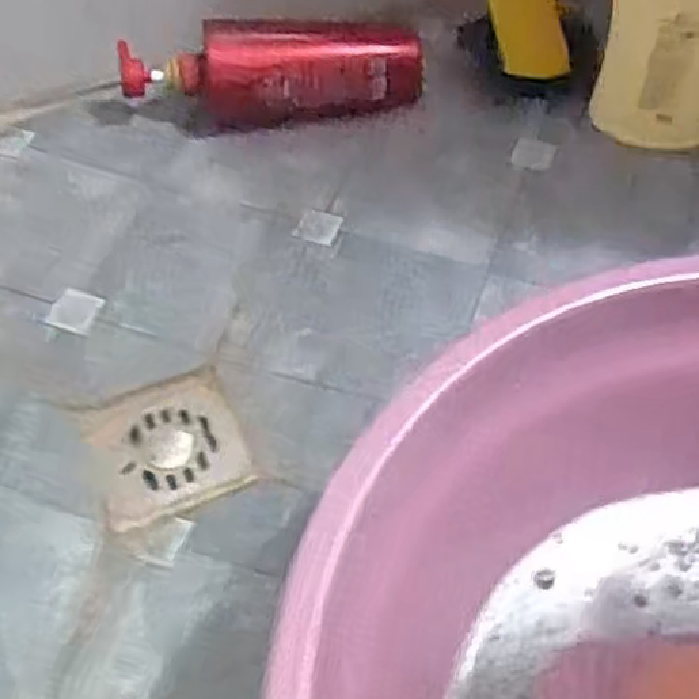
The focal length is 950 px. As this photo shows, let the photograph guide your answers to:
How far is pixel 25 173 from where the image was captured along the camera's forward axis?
0.832 metres

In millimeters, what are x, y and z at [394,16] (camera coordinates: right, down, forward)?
(47, -352, 989)

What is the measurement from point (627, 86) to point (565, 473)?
37.2 centimetres

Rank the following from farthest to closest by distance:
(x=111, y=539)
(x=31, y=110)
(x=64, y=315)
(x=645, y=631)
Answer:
(x=31, y=110), (x=64, y=315), (x=111, y=539), (x=645, y=631)

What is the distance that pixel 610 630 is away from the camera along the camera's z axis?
546 millimetres

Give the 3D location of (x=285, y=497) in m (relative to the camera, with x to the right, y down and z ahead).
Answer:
(-0.042, 0.097, 0.638)

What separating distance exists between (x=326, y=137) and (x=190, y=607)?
16.45 inches

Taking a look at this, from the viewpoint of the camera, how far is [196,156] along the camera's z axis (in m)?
0.824

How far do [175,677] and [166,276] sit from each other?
1.022 feet

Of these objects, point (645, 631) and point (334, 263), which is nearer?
point (645, 631)

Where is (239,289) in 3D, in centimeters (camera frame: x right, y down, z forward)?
(-8.5, -4.6, 73.8)

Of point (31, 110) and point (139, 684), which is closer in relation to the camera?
point (139, 684)

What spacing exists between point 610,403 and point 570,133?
0.363 m

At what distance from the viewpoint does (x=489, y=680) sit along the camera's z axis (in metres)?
0.530

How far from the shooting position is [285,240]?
0.765m

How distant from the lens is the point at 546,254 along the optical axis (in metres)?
0.752

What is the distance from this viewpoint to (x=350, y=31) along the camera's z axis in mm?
830

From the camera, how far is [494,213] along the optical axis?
0.792 m

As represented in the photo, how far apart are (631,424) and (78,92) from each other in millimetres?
594

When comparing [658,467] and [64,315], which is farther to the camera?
[64,315]

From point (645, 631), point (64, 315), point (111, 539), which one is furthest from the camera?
point (64, 315)

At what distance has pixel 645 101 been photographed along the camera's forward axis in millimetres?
783

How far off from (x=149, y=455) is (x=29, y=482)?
7.9cm
